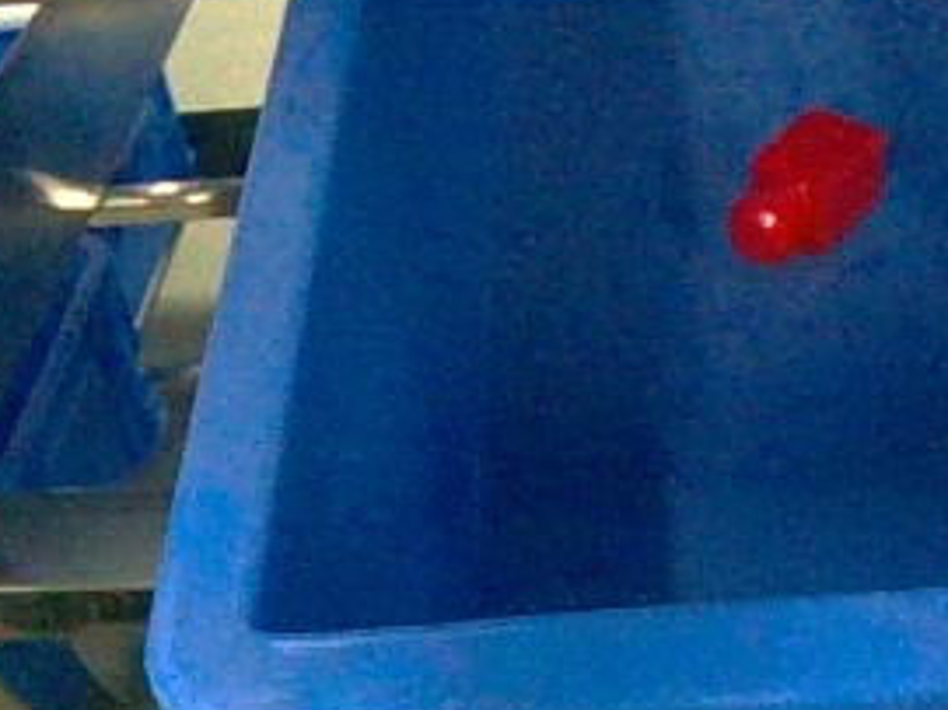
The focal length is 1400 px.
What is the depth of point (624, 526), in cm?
44.1
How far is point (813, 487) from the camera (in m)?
0.44
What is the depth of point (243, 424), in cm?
23.9
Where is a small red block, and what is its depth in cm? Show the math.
Pixel: (802, 183)
Opposite edges: (741, 255), (870, 126)
Apparent size = sqrt((870 - 741)^2 + (255 - 126)^2) = 182 px
Physical size: about 6.6 cm
Distance = focal length * physical size / apparent size = 1400 * 6.6 / 182 = 50.8 cm
